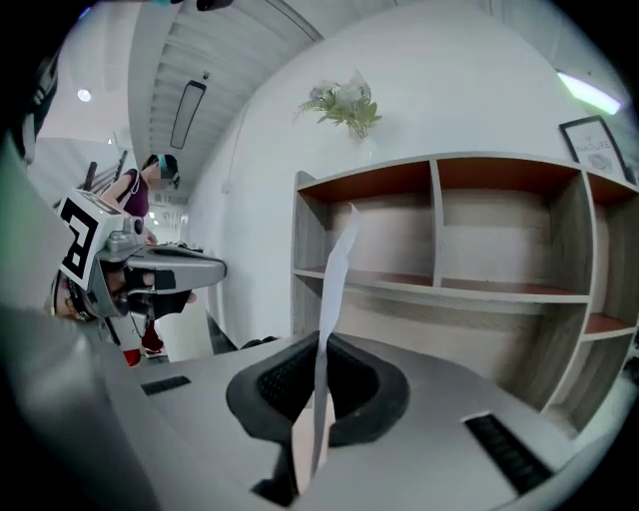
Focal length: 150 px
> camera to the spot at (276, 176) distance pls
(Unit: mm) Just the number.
678
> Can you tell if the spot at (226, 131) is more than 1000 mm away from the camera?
yes
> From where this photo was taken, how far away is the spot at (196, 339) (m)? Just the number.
0.666
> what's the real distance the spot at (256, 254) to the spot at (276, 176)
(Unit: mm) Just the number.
415
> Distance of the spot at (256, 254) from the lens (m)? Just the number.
0.763
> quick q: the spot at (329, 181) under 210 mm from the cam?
no
